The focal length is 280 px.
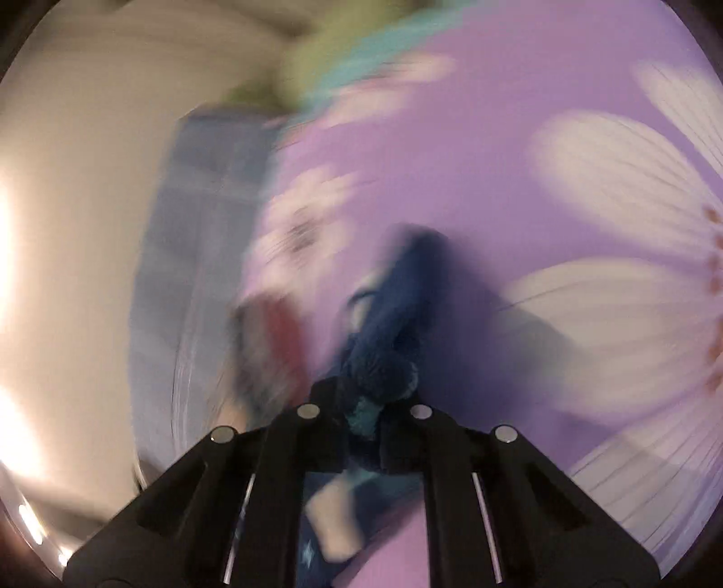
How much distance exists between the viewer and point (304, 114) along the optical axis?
31.56 inches

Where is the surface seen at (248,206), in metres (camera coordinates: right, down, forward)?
(-0.360, -0.256, 0.806)

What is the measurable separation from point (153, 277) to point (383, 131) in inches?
37.41

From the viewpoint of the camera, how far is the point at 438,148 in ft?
0.698

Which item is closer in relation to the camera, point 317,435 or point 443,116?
point 317,435

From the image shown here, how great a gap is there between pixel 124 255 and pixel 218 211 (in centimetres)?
51.8

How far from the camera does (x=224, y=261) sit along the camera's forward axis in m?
0.820

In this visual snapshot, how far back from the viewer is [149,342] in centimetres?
81.7

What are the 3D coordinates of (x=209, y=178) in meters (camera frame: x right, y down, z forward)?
(-0.525, -0.376, 0.802)

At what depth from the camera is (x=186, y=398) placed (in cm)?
80.0

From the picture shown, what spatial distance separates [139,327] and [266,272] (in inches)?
29.88

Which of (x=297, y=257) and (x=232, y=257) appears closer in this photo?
(x=297, y=257)

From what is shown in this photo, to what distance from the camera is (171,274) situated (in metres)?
0.818

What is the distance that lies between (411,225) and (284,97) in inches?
40.35

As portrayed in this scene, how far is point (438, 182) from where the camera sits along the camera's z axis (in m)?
0.197

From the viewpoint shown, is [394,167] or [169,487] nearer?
[169,487]

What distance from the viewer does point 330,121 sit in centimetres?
47.0

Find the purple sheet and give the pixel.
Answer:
(497,181)
